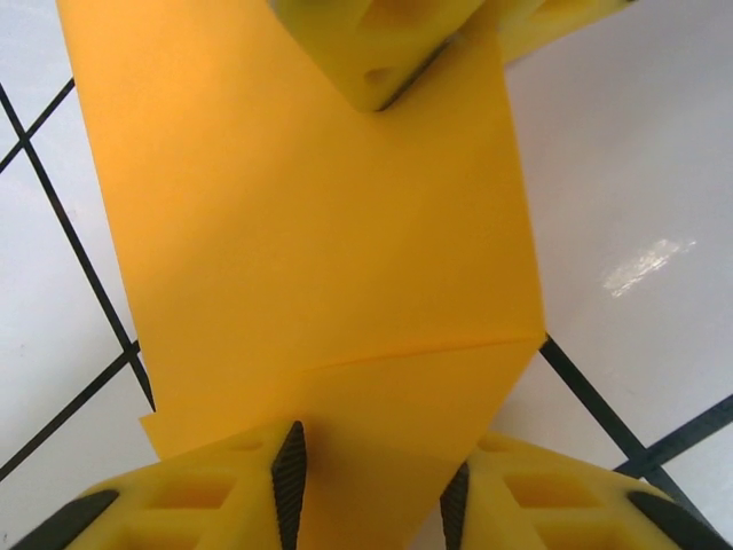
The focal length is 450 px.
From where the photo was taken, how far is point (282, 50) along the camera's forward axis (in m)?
0.09

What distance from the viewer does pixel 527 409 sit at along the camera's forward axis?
100 millimetres

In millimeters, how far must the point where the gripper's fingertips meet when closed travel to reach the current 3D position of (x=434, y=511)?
28

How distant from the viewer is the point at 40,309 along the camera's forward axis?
159 millimetres

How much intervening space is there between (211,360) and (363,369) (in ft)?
0.14

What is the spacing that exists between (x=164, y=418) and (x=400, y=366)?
0.08m

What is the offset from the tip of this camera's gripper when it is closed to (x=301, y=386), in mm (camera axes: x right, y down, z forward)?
(-15, -11, 3)

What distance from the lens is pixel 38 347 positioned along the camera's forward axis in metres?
0.16

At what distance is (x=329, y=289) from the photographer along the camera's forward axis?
3.60 inches

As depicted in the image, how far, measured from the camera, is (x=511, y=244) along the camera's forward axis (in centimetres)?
7.4

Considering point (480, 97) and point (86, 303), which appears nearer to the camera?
point (480, 97)

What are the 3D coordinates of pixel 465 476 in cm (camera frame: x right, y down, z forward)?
(1.6, 3.1, 7.1)

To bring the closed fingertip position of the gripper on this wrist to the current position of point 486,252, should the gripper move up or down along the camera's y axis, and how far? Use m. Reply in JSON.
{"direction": "up", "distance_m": 0.038}

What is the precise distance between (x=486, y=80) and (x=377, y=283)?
3.9 centimetres

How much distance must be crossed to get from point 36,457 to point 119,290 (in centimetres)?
6.6

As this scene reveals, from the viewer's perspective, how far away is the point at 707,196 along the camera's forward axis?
92 millimetres

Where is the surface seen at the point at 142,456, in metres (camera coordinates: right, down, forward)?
(-0.067, 0.054, 0.136)

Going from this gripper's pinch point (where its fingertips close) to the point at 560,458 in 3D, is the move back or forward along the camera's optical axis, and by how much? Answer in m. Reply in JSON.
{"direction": "back", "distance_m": 0.021}

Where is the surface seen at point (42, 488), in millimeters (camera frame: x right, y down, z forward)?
(-107, 70, 150)

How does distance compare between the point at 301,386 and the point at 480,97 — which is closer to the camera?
the point at 480,97

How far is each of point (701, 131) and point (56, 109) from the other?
20.2 centimetres

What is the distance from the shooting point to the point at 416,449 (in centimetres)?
8.1

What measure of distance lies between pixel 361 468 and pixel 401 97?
0.07m

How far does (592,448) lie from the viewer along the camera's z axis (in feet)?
0.31

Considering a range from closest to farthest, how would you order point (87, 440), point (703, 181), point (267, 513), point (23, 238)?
point (267, 513)
point (703, 181)
point (87, 440)
point (23, 238)

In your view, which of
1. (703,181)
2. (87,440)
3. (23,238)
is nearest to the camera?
(703,181)
